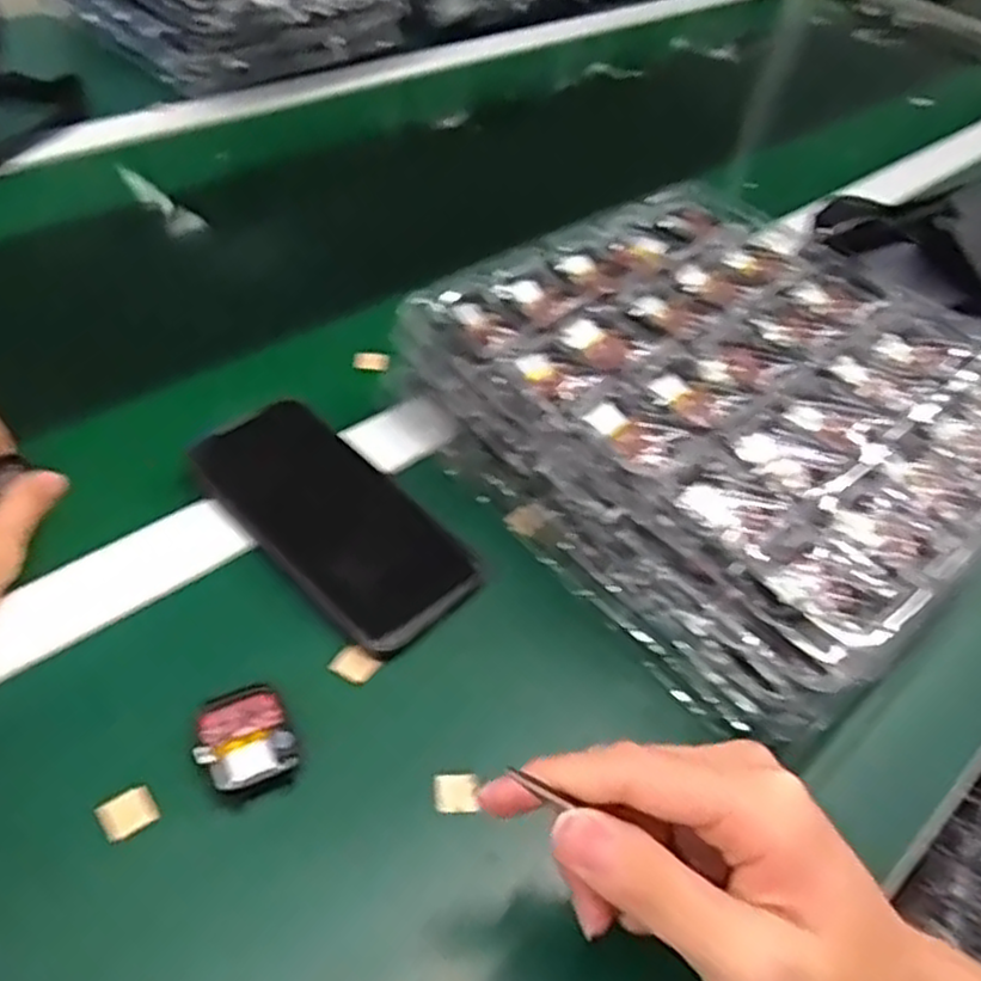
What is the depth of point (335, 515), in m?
0.444
